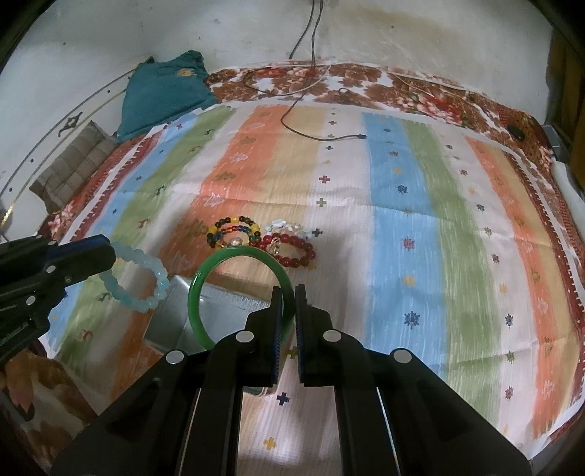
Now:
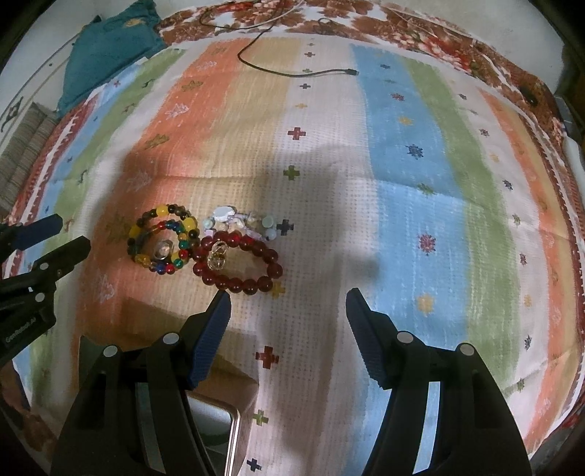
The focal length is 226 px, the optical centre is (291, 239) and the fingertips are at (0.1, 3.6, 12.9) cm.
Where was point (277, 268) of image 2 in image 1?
[312, 253]
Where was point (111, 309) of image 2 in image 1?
[187, 276]
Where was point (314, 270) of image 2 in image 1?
[334, 256]
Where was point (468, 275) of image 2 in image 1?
[442, 266]
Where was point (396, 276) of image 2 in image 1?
[386, 262]
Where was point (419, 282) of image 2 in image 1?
[404, 267]
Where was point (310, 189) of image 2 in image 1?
[333, 212]
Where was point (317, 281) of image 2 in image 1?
[336, 262]
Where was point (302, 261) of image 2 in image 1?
[327, 251]
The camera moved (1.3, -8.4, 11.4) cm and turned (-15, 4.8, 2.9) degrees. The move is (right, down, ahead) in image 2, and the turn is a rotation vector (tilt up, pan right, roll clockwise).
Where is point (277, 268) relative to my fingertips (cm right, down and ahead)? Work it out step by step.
In image 1: (312, 253)
Lens distortion: small
Corrected for the turn = (312, 253) rotated by (15, -4.8, -2.9) degrees = (292, 193)
Disparity in y = 193 - 268 = -75 px
Pixels from centre = 193 - 239 = -46 px
Depth = (focal length * move down - pixels from centre * move ahead) / disparity = (226 * (-8.4) - (-46) * 11.4) / (-75) = (-1898.4 - (-524.4)) / (-75) = -1374 / (-75) = 18.3 cm
Right of the camera = (x - centre x) * depth / focal length = (277 - 291) * 18.3 / 226 = -1.1 cm
Down from the camera = (y - centre y) * depth / focal length = (268 - 239) * 18.3 / 226 = 2.3 cm
From the fingertips = (right, down, depth) - fingertips = (-1.1, 2.3, 18.3) - (0.1, 3.6, 12.9) = (-1.2, -1.3, 5.4) cm
Between the fingers? no
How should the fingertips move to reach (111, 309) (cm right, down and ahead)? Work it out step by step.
In image 1: (187, 276)
Lens distortion: too large to triangulate
Estimated depth ≈ 16.8 cm
Right of the camera ≈ -18.6 cm
Down from the camera ≈ 7.2 cm
From the fingertips = (right, down, depth) - fingertips = (-18.6, 7.2, 16.8) - (0.1, 3.6, 12.9) = (-18.7, 3.6, 3.9) cm
Between the fingers? no
